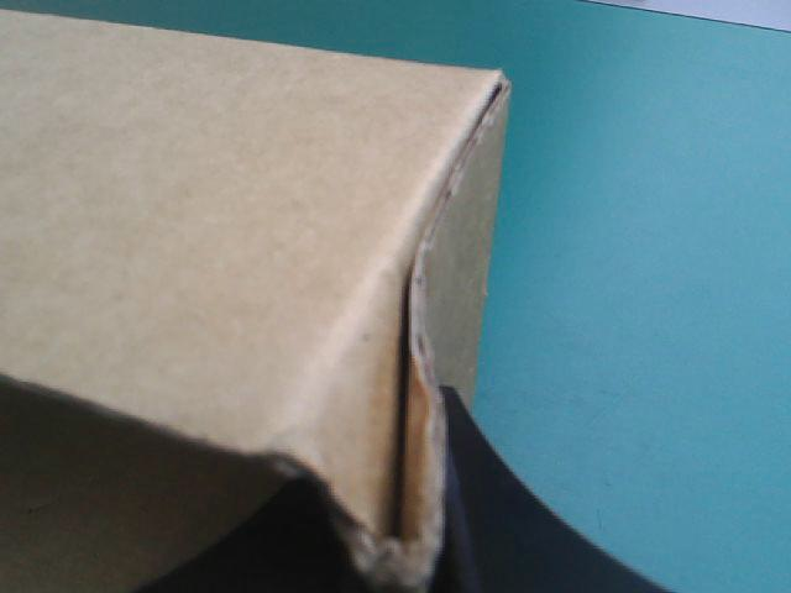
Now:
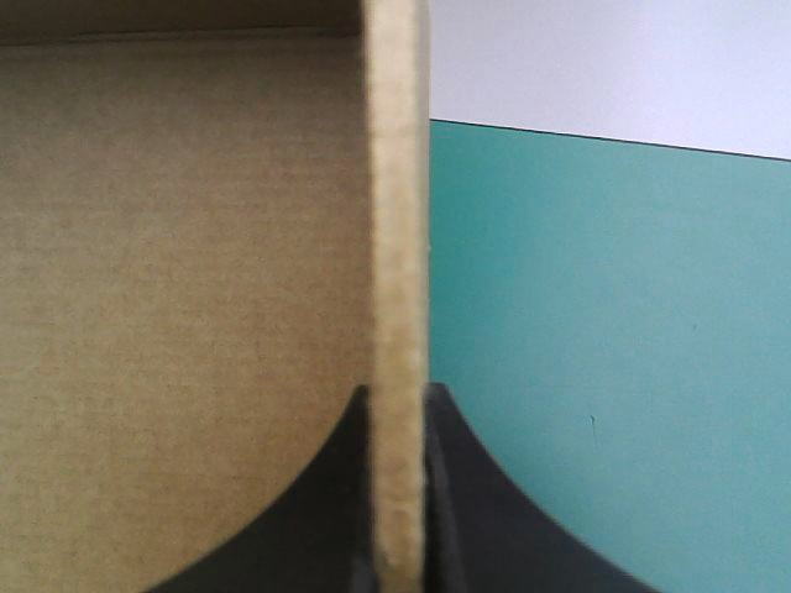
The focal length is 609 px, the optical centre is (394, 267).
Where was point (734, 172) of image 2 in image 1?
out of view
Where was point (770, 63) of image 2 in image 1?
out of view
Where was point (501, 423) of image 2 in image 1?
[696, 281]
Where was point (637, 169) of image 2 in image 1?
out of view
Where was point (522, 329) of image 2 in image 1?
[716, 189]
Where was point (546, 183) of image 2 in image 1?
[732, 60]
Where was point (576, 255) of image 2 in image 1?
[780, 126]
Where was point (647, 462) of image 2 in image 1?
out of view
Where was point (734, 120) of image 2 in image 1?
out of view
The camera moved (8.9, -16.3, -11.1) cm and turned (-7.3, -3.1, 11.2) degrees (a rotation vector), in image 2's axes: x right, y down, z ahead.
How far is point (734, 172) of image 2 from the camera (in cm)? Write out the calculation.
Same point in image 1: out of view, so can't triangulate
Depth by eye ≈ 44.5 cm
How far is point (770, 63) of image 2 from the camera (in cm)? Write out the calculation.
Same point in image 1: out of view, so can't triangulate
Depth by eye ≈ 48.4 cm
